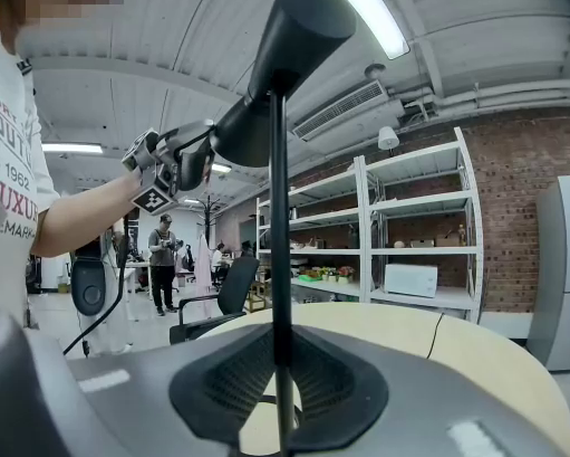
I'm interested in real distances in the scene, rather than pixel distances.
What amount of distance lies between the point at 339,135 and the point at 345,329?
7.571 feet

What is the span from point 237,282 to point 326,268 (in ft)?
4.572

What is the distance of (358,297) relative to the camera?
1640 mm

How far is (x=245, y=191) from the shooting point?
15.356 ft

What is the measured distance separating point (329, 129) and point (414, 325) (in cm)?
225.9

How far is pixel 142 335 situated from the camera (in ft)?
5.039

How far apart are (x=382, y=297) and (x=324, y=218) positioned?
3.462ft

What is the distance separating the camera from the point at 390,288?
1250 mm

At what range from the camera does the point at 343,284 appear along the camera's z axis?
1.866 meters

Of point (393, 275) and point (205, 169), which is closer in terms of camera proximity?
point (205, 169)

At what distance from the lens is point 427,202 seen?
3.726 ft

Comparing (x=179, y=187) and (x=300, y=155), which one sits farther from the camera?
(x=300, y=155)

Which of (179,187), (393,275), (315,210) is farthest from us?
(315,210)

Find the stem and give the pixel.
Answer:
(279, 241)

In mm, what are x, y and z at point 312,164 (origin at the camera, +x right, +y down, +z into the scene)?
(494, -1138, 2915)

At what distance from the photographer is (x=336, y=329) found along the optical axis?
519 mm

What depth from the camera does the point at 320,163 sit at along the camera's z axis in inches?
111.11

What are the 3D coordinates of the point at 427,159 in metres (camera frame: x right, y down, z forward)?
(1.270, -0.649, 1.202)
